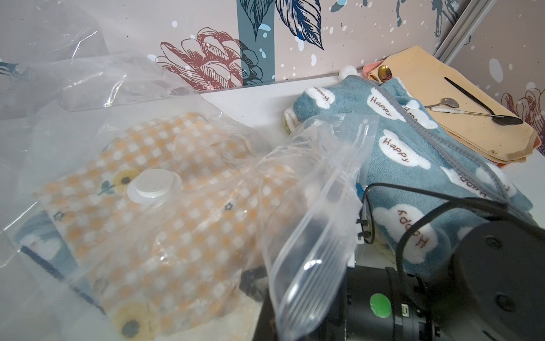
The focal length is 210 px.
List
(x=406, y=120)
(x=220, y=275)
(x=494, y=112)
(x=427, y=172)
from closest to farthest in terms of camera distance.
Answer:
(x=220, y=275), (x=427, y=172), (x=406, y=120), (x=494, y=112)

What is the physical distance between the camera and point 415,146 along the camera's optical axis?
1.101 feet

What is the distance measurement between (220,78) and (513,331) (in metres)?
0.57

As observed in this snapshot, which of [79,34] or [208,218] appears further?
[79,34]

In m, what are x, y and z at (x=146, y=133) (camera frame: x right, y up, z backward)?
(-0.208, 0.057, -0.357)

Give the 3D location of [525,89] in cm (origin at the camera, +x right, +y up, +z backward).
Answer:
(65.2, 19.6, -53.3)

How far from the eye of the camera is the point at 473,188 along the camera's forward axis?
1.016 feet

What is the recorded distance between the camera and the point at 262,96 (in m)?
0.51

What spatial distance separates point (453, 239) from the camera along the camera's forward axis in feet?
0.84

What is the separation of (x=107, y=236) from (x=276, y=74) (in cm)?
49.4

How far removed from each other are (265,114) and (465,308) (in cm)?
43.2

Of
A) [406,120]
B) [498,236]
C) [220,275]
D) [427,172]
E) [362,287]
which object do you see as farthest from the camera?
[406,120]

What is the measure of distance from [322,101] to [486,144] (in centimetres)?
41.7

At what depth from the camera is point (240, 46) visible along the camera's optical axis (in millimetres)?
498

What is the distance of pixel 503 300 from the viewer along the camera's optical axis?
0.09 m

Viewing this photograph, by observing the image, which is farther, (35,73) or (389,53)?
(389,53)

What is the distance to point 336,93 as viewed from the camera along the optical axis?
0.40 meters

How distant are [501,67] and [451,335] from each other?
0.78m

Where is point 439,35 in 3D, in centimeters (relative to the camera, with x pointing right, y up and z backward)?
(52.9, 40.0, -66.2)

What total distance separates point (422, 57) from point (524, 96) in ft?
0.86

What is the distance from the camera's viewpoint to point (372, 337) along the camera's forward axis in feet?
0.49

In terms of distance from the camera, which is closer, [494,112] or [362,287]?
[362,287]

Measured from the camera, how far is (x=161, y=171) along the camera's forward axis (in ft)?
1.03
